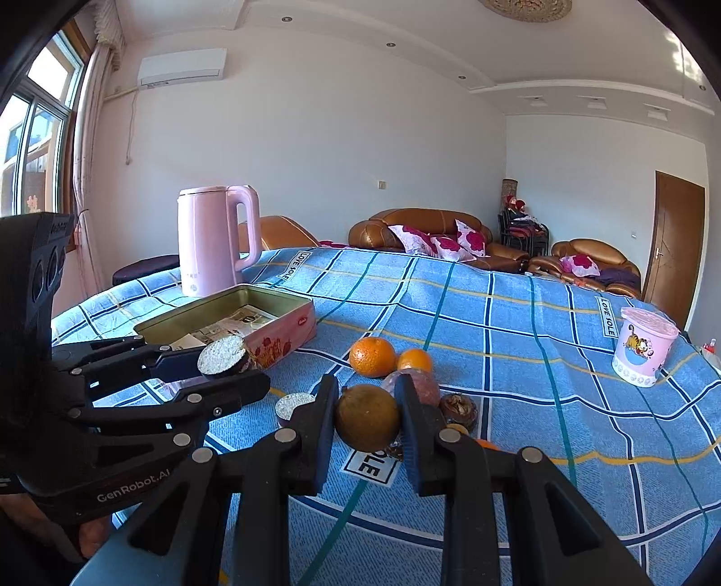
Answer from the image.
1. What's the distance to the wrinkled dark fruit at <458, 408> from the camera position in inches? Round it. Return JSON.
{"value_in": 8}
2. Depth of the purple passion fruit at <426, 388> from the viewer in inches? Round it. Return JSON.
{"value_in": 8}
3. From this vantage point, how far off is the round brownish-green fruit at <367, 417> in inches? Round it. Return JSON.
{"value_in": 4}
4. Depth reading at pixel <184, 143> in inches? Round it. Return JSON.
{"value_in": 64}
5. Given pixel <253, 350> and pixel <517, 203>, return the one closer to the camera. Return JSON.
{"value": "pixel <253, 350>"}
